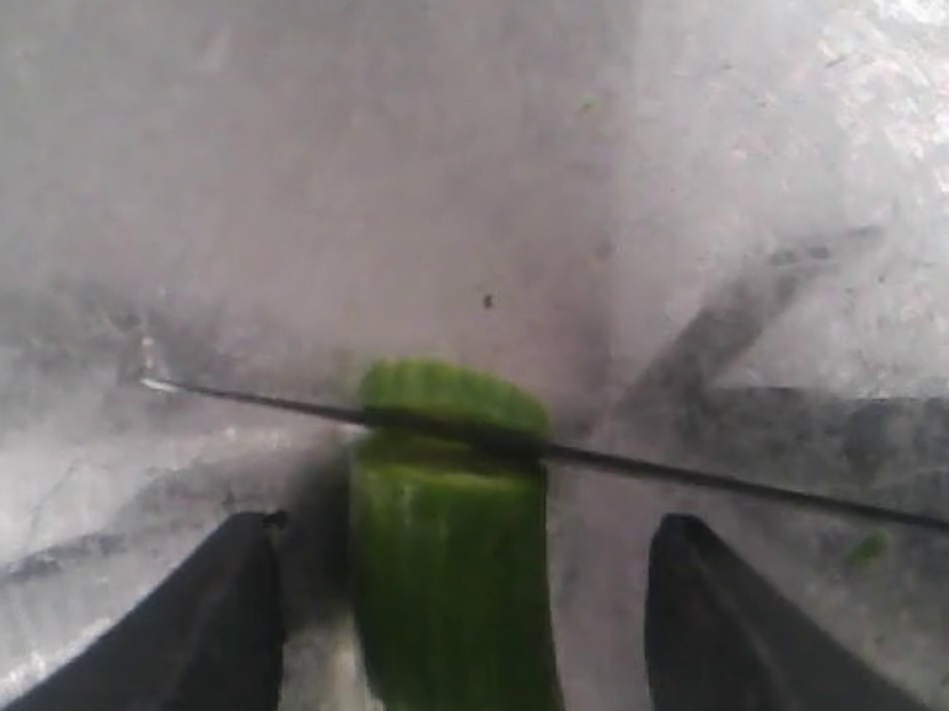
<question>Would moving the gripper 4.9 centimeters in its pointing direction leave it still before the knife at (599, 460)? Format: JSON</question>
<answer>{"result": false}</answer>
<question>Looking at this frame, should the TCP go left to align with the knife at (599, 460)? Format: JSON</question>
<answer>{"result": false}</answer>
